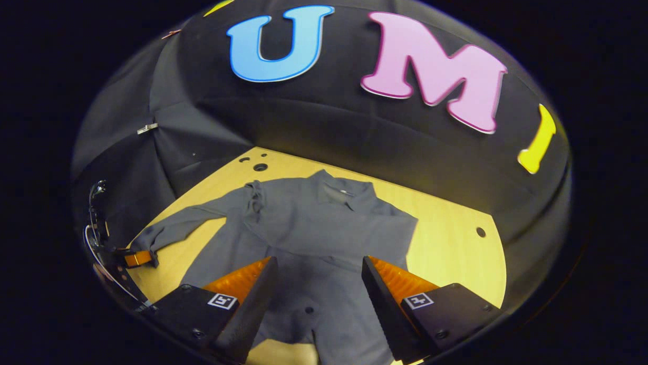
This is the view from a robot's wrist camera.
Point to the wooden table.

(451, 248)

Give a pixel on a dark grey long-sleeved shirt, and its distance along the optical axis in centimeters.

(319, 226), 38.5 cm

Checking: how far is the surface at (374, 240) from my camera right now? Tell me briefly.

Maybe 36.4 cm.

